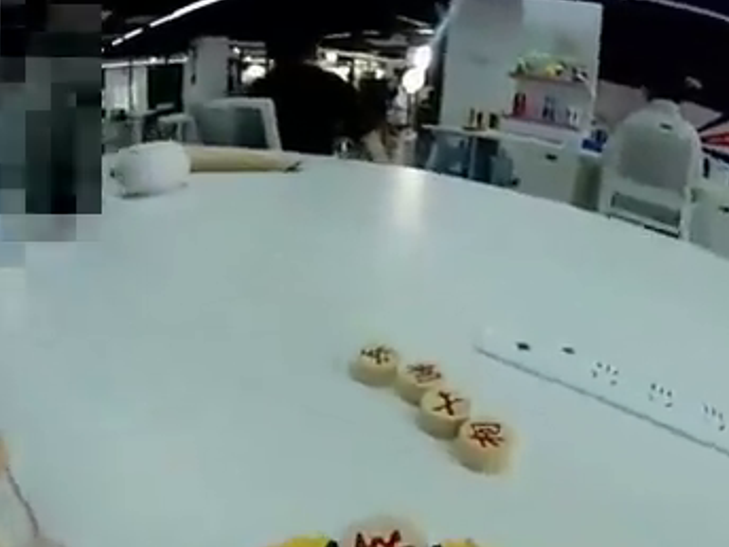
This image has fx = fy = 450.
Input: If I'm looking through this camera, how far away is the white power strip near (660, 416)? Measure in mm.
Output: around 224 millimeters
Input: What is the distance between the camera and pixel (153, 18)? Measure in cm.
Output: around 444.3 centimeters
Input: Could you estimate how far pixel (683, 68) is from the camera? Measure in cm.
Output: around 354.1 centimeters
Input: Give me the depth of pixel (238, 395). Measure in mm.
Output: around 235 millimeters
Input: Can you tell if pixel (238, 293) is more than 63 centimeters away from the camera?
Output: no
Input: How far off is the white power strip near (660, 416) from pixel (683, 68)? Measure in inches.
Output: around 204.3 inches
